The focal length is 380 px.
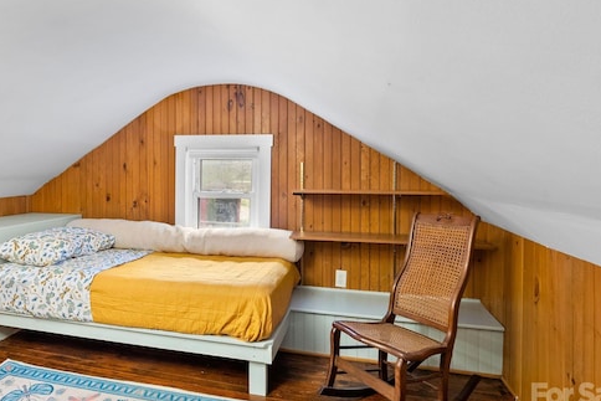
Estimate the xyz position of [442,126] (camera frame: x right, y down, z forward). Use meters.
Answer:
(0.47, -0.25, 1.34)

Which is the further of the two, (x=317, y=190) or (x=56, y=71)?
(x=317, y=190)

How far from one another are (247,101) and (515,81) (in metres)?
2.69

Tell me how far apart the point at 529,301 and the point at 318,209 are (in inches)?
60.3

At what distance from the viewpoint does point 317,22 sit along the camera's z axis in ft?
3.34

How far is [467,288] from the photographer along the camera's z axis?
3.07 metres

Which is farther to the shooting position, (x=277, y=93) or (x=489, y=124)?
(x=277, y=93)

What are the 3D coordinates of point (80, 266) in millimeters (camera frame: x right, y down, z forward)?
(-1566, 466, 2572)

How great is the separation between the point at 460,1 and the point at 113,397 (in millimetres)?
2448

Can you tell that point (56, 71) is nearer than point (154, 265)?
Yes

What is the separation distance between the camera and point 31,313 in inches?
96.2

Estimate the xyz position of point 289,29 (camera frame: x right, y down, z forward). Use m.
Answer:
(-0.04, -0.54, 1.18)

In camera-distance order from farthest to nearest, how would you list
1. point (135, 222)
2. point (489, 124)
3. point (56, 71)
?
point (135, 222)
point (56, 71)
point (489, 124)

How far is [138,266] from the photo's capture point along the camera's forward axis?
2628 mm

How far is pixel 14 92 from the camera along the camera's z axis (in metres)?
2.10

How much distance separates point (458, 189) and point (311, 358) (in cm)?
151

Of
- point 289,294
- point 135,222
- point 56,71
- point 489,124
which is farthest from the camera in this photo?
point 135,222

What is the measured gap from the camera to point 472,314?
9.07ft

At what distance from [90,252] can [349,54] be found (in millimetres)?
2745

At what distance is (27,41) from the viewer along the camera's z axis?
1.74 metres

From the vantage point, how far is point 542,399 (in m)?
2.10

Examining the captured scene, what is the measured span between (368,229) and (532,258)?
115 centimetres

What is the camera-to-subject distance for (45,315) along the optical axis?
2.42 meters
